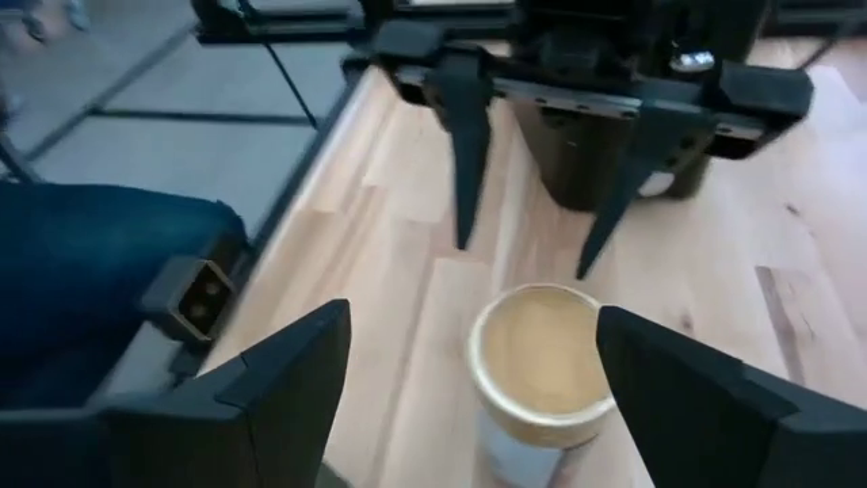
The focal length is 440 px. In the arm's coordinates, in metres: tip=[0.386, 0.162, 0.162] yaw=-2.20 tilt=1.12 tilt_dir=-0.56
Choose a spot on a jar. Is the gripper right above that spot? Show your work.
Jar: pixel (543, 366)
Spot straight below the gripper: (489, 415)
Error right in the picture ≈ 0.021 m
Error up in the picture ≈ 0.017 m
Picture right, in the arm's axes = (cos(yaw), sin(yaw)) = (cos(-2.20), sin(-2.20)) = (-0.589, -0.808)
Picture up, in the arm's axes = (-sin(yaw), cos(yaw)) = (0.808, -0.589)
Move = error right × picture right + error up × picture up = 0.021 × (-0.589, -0.808) + 0.017 × (0.808, -0.589) = (0.001, -0.027) m
Target = tip + move = (0.386, 0.162) + (0.001, -0.027) = (0.387, 0.135) m
Distance to move = √(0.001² + (-0.027)²) = 0.027 m
Lined up (within 0.02 m)? 0.027 ≥ 0.02, so no
